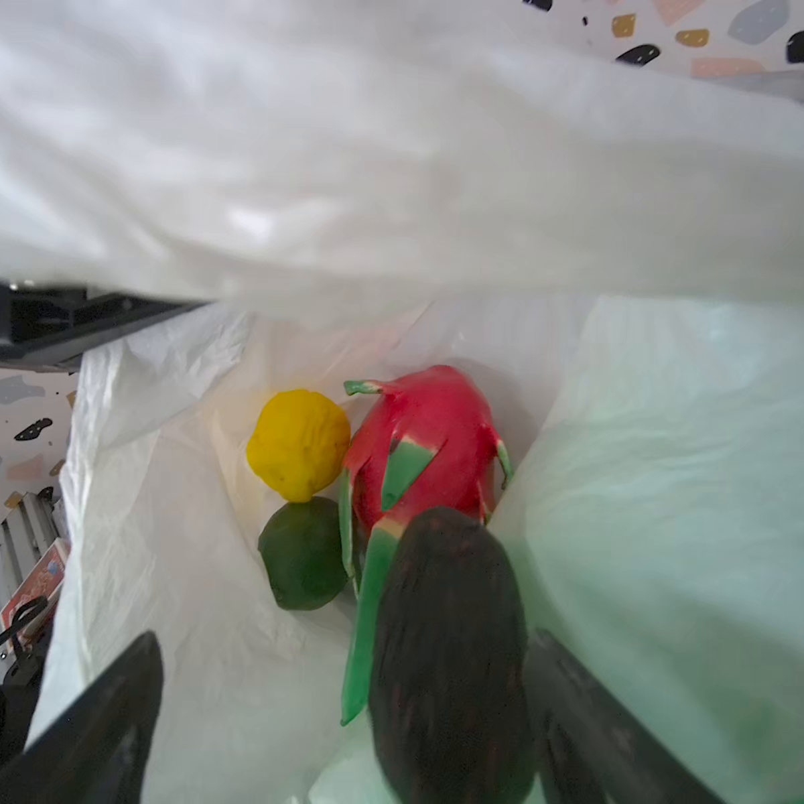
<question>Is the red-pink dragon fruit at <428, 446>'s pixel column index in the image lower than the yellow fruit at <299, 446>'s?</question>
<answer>no</answer>
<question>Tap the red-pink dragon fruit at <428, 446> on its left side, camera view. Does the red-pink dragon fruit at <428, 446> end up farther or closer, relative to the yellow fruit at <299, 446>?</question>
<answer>farther</answer>
